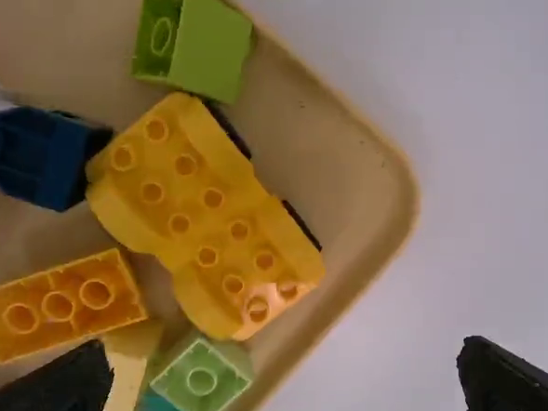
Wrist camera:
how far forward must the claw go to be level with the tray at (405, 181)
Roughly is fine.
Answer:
Approx. 87 mm
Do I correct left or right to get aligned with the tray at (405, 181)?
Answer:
Right
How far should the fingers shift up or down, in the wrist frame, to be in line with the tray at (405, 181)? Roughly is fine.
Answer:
19 mm up
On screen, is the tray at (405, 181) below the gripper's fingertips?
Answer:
No
